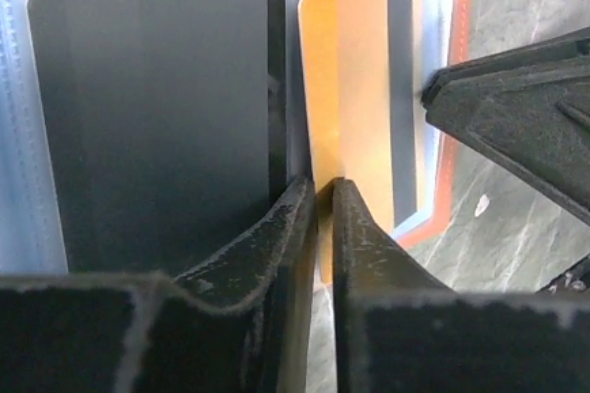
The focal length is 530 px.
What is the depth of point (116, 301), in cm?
3.3
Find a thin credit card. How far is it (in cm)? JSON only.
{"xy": [163, 78], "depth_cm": 11.0}
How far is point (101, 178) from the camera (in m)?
0.105
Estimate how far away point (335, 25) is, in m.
0.137
